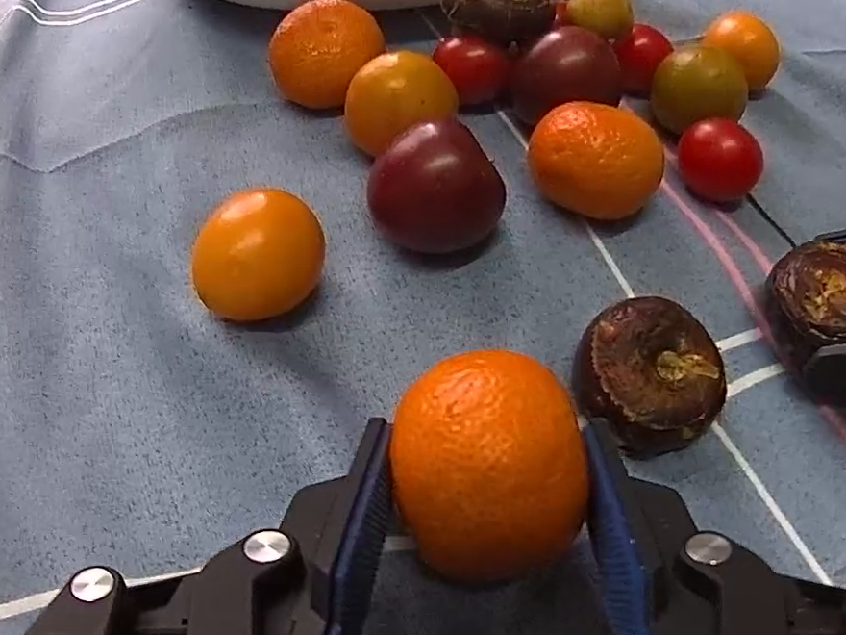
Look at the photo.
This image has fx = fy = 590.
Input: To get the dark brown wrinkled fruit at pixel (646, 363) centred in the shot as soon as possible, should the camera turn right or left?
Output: right
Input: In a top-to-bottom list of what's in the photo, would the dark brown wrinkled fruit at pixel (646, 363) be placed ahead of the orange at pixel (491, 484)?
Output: yes
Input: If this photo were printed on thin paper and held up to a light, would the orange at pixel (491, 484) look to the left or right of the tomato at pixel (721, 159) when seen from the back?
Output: right
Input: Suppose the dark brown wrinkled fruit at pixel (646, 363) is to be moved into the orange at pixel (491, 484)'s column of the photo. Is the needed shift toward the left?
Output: yes
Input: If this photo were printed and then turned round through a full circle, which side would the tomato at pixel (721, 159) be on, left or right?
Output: right
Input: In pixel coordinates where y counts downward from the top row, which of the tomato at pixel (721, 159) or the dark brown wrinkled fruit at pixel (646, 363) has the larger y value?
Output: the dark brown wrinkled fruit
